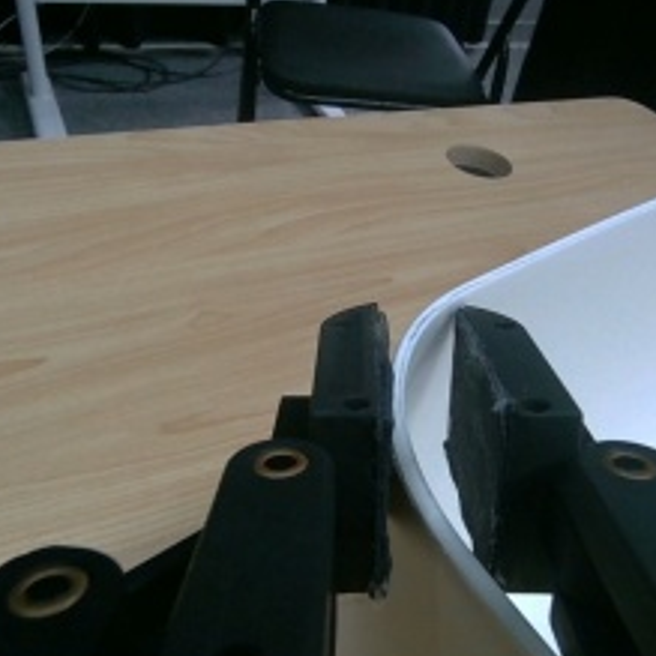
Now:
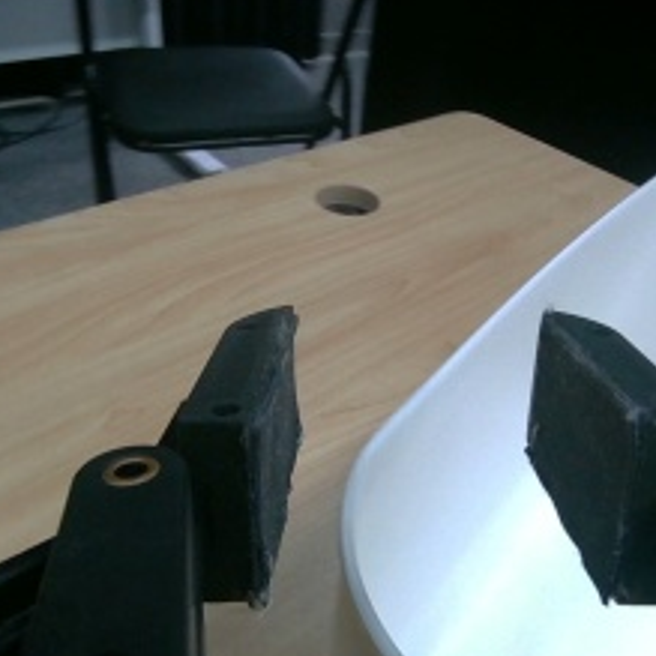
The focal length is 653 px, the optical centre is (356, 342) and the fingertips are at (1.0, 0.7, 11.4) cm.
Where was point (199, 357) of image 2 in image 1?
[295, 279]
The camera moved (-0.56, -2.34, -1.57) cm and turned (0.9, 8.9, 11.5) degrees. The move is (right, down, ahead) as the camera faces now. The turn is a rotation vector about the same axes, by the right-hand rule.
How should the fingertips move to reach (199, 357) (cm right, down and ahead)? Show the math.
In image 1: (295, 279)
Lens distortion: small
Without the rotation = (295, 279) rotated by (-0.9, -8.9, -11.5) degrees = (180, 312)
Parallax in y = 312 − 357 = -45 px
Pixels from centre = 312 − 342 = -30 px
Depth = (focal length × move down − pixels from centre × move ahead) ÷ parallax = (653 × (-2.34) − (-30) × (-1.57)) ÷ (-45) = (-1528.02 − 47.1) ÷ (-45) = -1575.12 ÷ (-45) = 35.0 cm
Right of the camera = (x − centre x) × depth ÷ focal length = (199 − 356) × 35.0 ÷ 653 = -8.4 cm
Down from the camera = (y − centre y) × depth ÷ focal length = (357 − 342) × 35.0 ÷ 653 = 0.8 cm
From the fingertips = (right, down, depth) − fingertips = (-8.4, 0.8, 35.0) − (1.0, 0.7, 11.4) = (-9.4, 0.1, 23.6) cm
Would closing now pinch that exact spot? no
